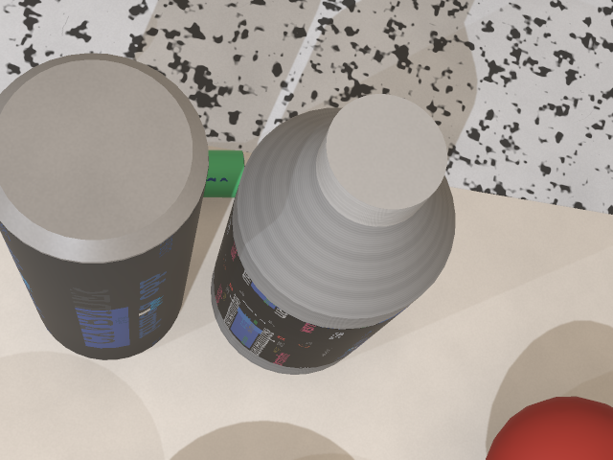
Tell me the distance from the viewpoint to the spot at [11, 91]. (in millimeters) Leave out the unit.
206
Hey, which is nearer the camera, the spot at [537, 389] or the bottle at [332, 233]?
bottle at [332, 233]
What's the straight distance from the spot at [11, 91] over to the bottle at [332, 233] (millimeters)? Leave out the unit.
85
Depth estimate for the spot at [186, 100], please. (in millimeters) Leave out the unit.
215
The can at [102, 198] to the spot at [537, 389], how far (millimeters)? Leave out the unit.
212
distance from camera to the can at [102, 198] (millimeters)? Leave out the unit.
201
